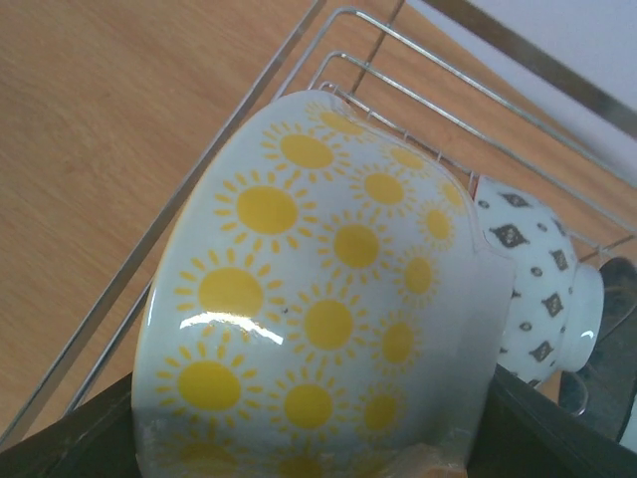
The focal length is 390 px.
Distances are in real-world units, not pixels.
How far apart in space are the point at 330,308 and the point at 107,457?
4.3 cm

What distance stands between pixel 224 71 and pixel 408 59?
0.167 m

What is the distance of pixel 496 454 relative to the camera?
7.2 cm

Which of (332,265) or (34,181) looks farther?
(34,181)

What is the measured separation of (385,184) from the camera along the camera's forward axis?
74 mm

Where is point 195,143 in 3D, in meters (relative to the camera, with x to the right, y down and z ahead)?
(-0.079, -0.061, 0.259)

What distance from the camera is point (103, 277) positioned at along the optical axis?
0.702ft

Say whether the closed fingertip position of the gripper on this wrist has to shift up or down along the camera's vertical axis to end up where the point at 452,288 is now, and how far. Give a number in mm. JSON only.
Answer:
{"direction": "up", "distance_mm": 24}

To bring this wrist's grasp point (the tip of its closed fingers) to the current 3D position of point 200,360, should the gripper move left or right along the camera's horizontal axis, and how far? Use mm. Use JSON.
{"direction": "left", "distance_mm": 19}

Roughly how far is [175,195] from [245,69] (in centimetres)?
11.9

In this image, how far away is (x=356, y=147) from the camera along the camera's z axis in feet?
0.257

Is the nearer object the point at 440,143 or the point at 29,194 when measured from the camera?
the point at 29,194

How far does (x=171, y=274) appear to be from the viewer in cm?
6.4

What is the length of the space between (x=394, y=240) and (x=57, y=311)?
0.202m

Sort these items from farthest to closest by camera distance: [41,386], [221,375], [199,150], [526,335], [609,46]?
[609,46] > [199,150] > [41,386] > [526,335] > [221,375]

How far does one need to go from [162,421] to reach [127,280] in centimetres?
17.1

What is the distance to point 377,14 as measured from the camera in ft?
1.170

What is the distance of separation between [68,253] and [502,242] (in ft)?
0.709

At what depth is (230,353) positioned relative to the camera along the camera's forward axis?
2.47 inches

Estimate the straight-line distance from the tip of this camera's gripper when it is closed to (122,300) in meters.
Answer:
0.158

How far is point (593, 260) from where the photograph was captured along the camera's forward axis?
332mm

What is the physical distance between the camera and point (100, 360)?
196mm

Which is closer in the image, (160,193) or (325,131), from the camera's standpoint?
(325,131)

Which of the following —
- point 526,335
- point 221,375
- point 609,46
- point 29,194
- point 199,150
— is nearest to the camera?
point 221,375

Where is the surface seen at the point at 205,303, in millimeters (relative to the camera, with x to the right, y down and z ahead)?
(-18, 11, 64)

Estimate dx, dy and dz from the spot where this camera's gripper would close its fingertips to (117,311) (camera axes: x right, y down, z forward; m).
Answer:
(-0.107, 0.007, 0.115)

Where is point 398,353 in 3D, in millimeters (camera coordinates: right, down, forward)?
(14, 20, 66)
